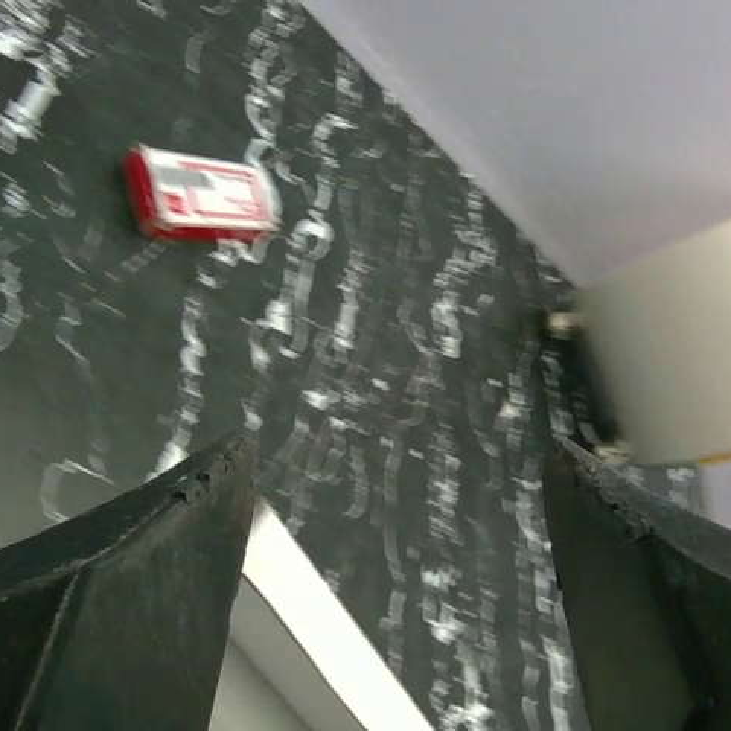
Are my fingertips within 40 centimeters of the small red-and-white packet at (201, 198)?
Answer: Yes
